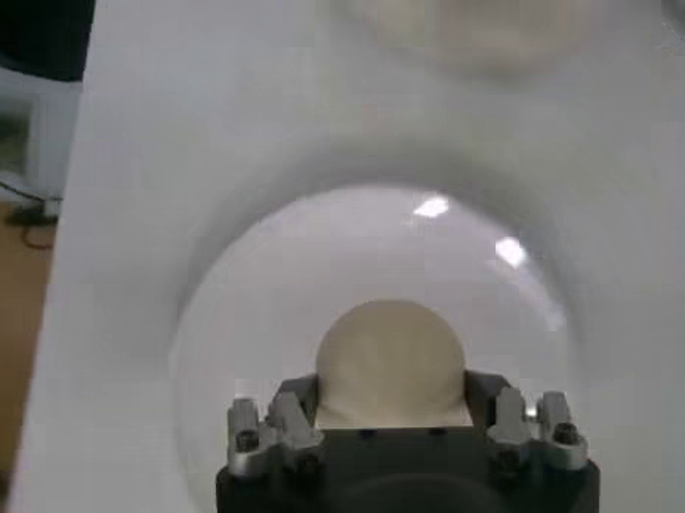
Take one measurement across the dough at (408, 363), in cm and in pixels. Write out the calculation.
Real span ≈ 7.1 cm
Edge pixels: (317, 365), (463, 362)
Span in pixels = √((463 − 317)² + (365 − 362)²) = 146 px
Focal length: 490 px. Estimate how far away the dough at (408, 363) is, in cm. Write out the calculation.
Distance = focal length × real span ÷ span in pixels = 490 × 7.1 ÷ 146 = 23.8 cm
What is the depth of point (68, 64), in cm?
81.1
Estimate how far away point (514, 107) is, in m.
0.411
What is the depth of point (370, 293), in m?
0.388
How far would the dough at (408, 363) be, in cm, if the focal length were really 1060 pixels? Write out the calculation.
Distance = focal length × real span ÷ span in pixels = 1060 × 7.1 ÷ 146 = 51.5 cm
